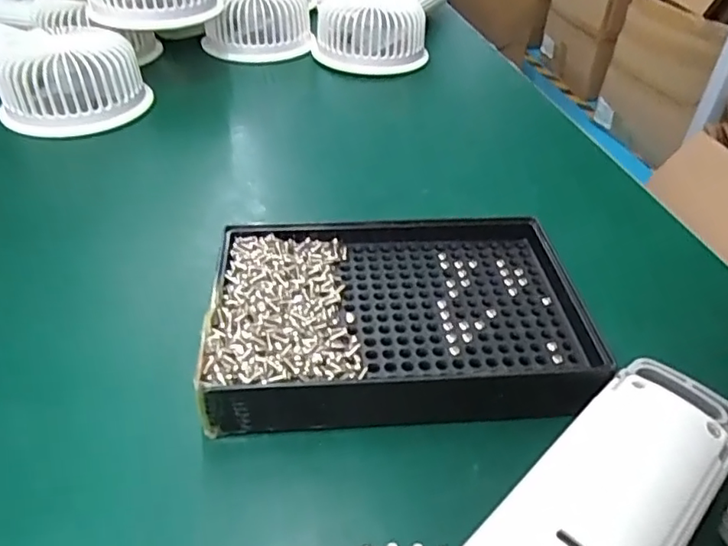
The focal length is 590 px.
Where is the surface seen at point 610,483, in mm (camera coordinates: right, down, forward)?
(65, 55, 155)

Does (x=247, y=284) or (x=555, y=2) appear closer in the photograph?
(x=247, y=284)

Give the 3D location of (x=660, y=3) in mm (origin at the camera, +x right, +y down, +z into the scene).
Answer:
(863, -785, 1722)

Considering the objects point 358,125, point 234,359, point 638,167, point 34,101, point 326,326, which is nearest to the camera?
point 234,359

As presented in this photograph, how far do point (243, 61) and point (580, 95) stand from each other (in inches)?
73.26

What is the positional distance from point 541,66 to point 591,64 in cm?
22.5

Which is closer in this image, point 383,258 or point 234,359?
point 234,359

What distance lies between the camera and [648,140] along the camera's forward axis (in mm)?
1756

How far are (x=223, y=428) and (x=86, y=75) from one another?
25.9 centimetres

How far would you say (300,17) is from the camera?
45.0 cm

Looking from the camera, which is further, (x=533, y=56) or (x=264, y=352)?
(x=533, y=56)

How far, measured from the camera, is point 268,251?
0.24 metres

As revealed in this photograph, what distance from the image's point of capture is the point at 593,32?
80.29 inches

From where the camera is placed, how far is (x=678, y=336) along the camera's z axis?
26.3 centimetres

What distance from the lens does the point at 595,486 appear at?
0.15m

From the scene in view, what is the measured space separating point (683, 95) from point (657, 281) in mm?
1730

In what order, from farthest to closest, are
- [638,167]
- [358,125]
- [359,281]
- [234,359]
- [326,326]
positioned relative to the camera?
[638,167], [358,125], [359,281], [326,326], [234,359]

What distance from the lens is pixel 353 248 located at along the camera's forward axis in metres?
0.26

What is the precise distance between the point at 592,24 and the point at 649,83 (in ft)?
1.40

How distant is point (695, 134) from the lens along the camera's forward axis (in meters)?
1.24

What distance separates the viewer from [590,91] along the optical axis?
2.04 metres

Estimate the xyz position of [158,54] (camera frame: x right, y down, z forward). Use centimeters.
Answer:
(-15.6, -16.6, 45.0)

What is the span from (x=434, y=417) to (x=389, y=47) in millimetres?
312
